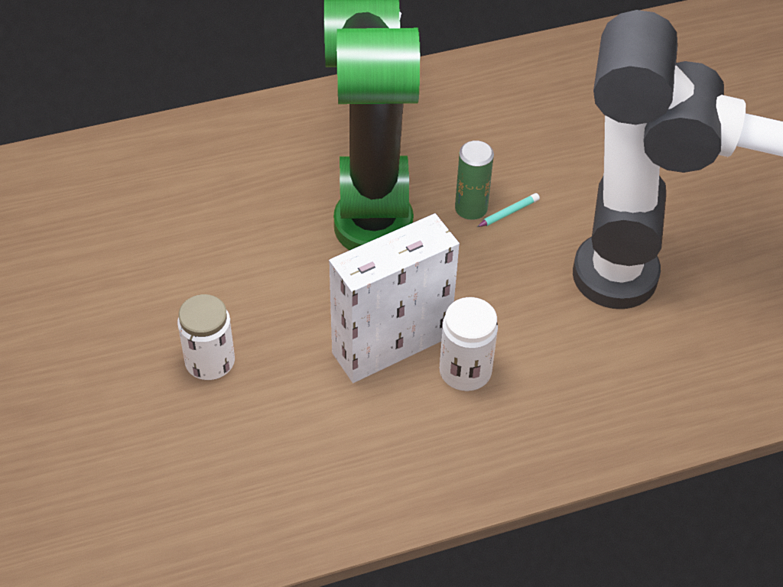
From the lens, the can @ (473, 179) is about 2.05m away.
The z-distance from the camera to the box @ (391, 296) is 1.82m.
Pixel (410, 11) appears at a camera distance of 3.75m.
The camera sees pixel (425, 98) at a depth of 2.29m.
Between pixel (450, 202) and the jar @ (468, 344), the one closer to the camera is the jar @ (468, 344).
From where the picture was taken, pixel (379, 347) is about 1.89m away.
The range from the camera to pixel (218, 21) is 3.70m.
